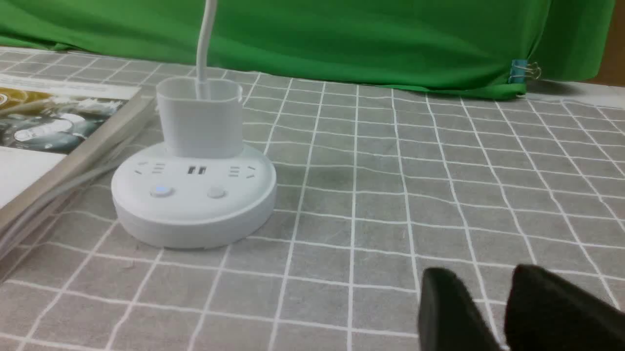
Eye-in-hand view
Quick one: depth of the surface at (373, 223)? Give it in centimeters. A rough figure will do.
Depth: 39cm.

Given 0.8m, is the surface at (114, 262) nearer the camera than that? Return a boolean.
True

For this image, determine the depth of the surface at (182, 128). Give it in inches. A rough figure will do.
15in from the camera.

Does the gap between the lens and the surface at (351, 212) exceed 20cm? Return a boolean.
True

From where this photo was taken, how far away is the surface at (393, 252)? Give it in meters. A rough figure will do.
Around 0.36m.

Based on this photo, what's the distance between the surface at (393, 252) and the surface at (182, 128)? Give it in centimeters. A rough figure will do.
It's about 21cm.

